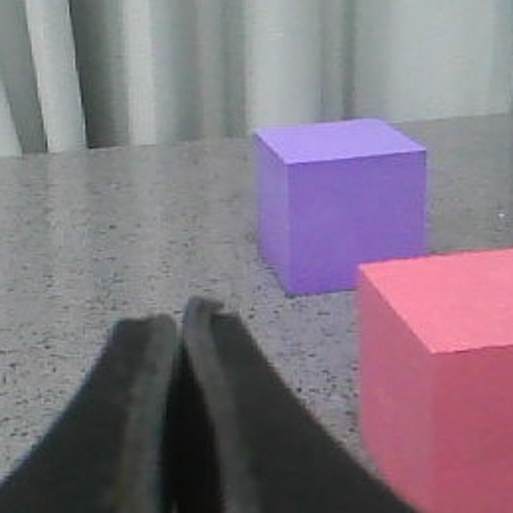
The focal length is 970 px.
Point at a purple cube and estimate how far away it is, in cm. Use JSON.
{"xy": [341, 187], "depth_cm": 40.1}
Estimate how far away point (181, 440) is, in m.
0.110
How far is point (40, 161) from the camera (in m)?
0.640
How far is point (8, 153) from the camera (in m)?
0.666
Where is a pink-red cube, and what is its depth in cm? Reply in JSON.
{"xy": [510, 375], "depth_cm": 24.1}
